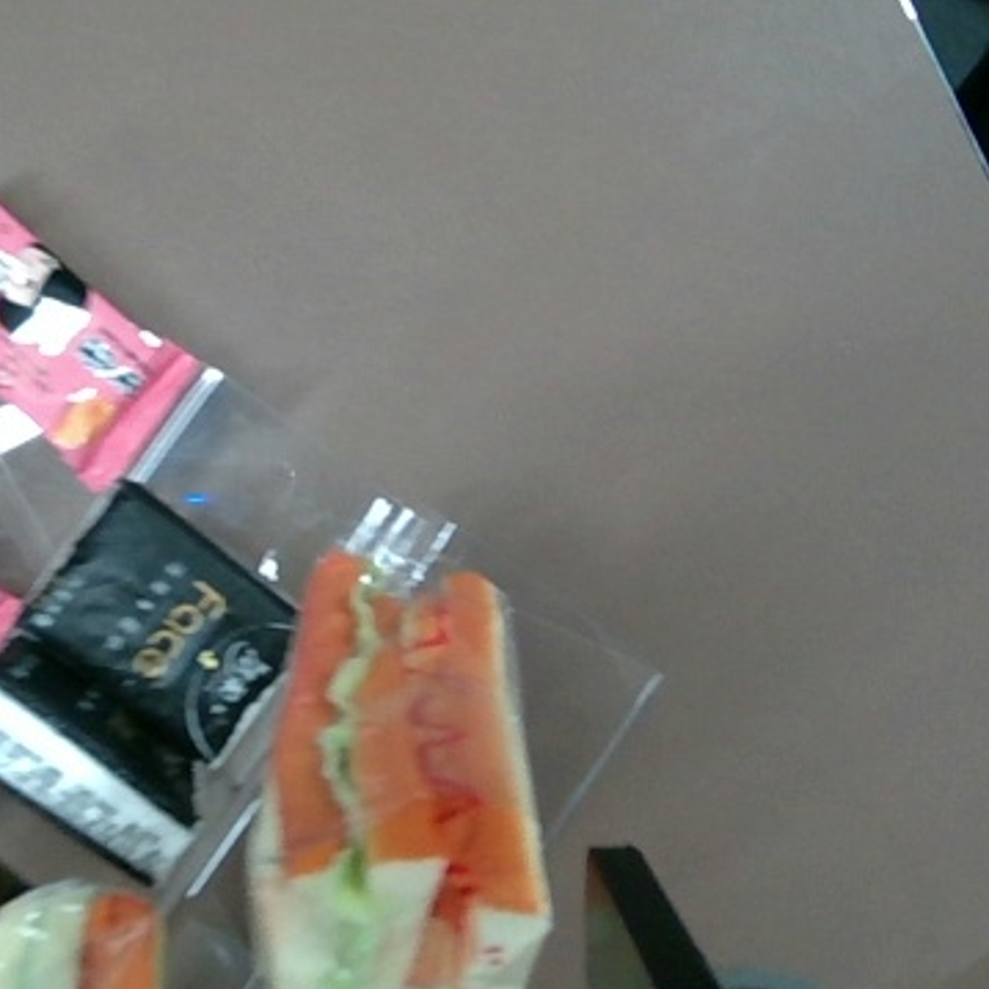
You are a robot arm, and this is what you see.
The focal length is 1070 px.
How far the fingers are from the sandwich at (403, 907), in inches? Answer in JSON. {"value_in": 1.4}
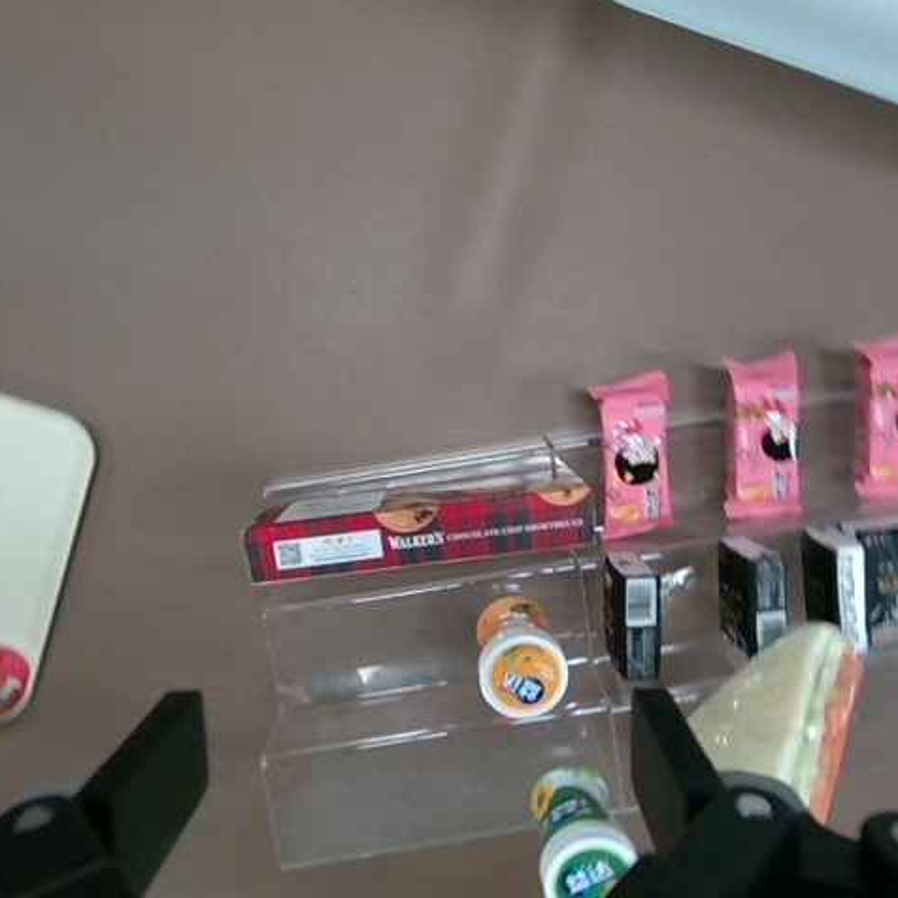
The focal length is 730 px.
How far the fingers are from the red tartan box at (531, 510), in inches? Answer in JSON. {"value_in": 13.6}
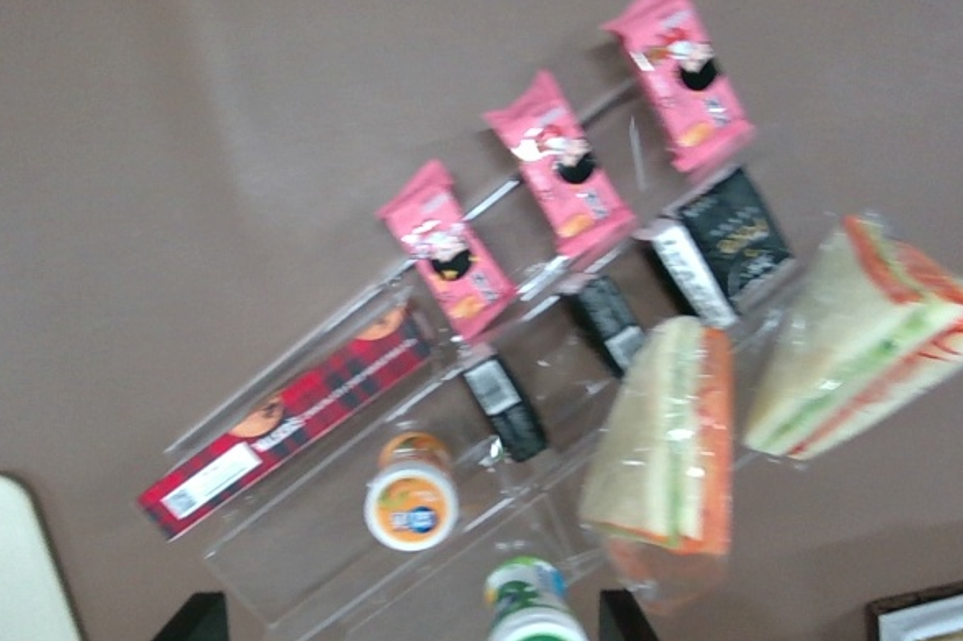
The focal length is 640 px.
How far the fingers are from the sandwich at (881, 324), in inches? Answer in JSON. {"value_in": 10.5}
